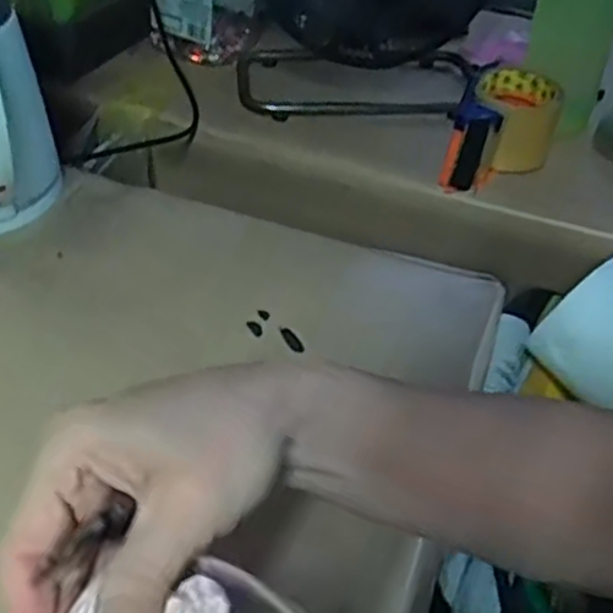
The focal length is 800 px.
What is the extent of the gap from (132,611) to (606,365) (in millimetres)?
523

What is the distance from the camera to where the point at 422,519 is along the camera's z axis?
34.9cm

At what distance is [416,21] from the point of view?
1.015m

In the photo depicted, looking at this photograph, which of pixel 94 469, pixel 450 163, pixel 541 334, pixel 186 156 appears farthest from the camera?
pixel 186 156

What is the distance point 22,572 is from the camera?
0.827ft

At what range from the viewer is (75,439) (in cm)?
26.6

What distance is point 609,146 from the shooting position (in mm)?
870

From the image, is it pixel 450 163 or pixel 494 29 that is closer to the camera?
pixel 450 163

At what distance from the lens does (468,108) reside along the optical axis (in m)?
0.754

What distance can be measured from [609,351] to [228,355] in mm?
311

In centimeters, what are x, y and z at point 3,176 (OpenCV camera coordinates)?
(-23.8, -10.1, 61.4)

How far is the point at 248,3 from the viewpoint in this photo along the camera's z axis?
99.4cm

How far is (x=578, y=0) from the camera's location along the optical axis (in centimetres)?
86.7

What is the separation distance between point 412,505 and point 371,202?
0.549 m

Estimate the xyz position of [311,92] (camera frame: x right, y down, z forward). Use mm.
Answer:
(6, -271, 1002)

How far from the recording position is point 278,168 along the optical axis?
2.858 feet

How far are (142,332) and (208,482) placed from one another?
382mm

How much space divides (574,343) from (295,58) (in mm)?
497

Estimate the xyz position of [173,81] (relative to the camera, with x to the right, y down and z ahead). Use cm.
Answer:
(-15.7, -26.5, 92.3)

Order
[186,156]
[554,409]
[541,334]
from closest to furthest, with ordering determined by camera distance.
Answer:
[554,409] → [541,334] → [186,156]

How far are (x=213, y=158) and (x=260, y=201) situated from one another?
0.238 feet

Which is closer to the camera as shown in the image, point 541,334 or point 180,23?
point 541,334

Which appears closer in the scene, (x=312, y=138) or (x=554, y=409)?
(x=554, y=409)
